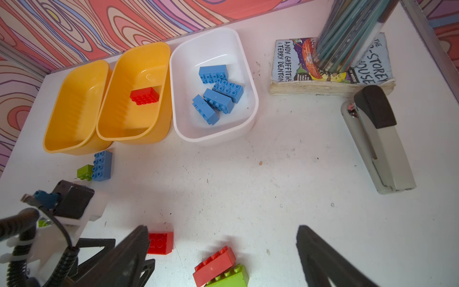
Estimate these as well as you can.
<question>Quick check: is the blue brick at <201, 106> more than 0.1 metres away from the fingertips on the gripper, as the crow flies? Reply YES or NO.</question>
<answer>YES</answer>
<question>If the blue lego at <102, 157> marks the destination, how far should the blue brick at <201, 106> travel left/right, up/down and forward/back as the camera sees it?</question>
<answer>left 0.243 metres / down 0.108 metres / forward 0.045 metres</answer>
